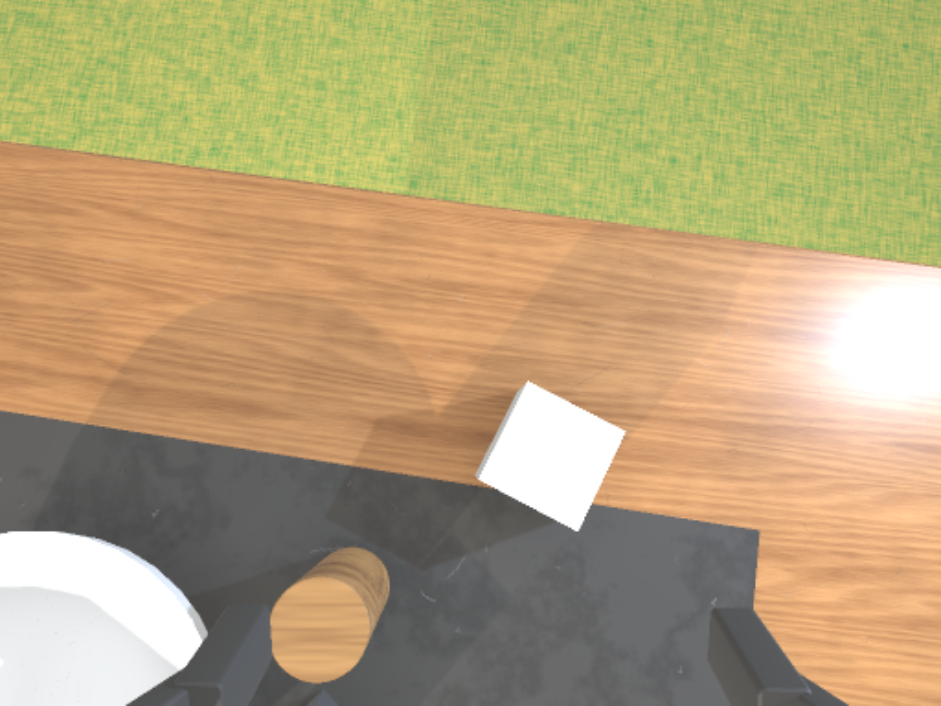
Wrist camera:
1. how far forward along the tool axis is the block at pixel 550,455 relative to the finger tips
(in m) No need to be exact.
approximately 0.14 metres
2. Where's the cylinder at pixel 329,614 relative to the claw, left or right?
left
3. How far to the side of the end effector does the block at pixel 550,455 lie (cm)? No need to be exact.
3 centimetres right
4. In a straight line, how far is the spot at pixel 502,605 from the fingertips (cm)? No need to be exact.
approximately 19 centimetres
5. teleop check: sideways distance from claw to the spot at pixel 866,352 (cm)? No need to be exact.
21 centimetres right
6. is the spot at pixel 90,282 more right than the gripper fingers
no
